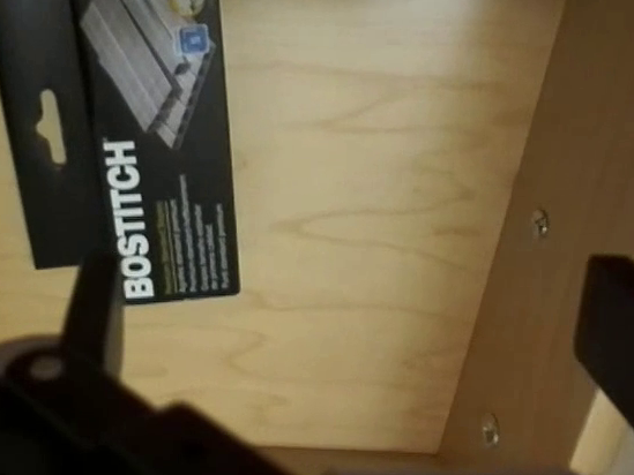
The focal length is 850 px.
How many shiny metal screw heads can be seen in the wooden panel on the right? Two screw heads can be seen in the panel.
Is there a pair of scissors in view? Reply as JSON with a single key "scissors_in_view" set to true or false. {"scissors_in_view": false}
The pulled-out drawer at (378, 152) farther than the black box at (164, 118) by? 2.1 inches
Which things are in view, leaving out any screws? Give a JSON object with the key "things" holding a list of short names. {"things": ["black Bostitch package", "light wood-grain base", "wooden side panel", "dark gripper parts"]}
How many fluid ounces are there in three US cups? Three US cups hold 24 US fluid ounces.
